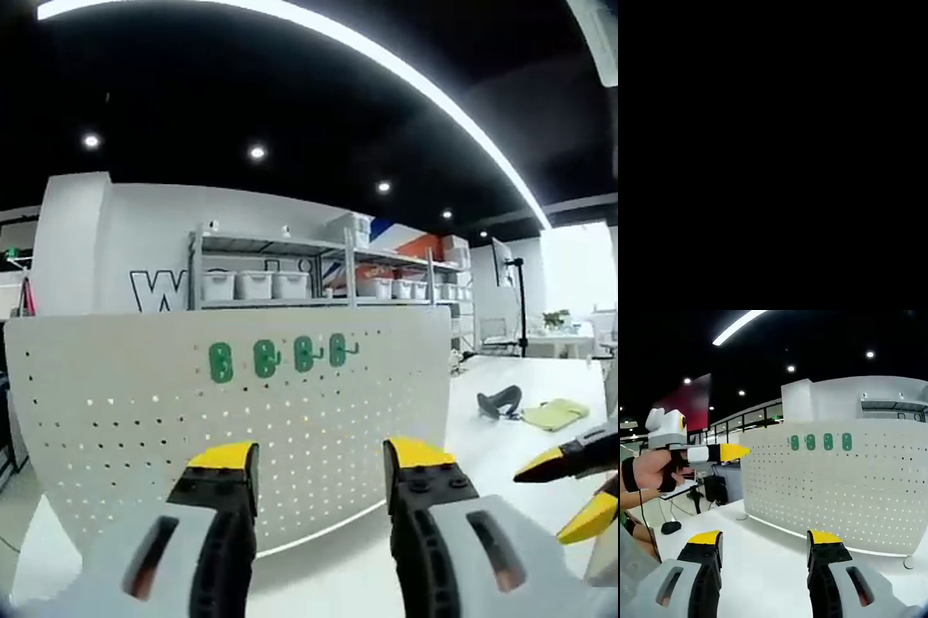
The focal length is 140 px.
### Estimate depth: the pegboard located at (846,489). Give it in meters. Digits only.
0.32

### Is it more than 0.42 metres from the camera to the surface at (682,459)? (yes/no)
no

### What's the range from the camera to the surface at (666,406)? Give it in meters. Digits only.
0.64

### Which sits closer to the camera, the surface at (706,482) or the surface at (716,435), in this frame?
surface at (706,482)

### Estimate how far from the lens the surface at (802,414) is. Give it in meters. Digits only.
2.63

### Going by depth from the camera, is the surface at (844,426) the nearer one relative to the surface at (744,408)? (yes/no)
yes

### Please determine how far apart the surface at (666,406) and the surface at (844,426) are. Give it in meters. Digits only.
1.01

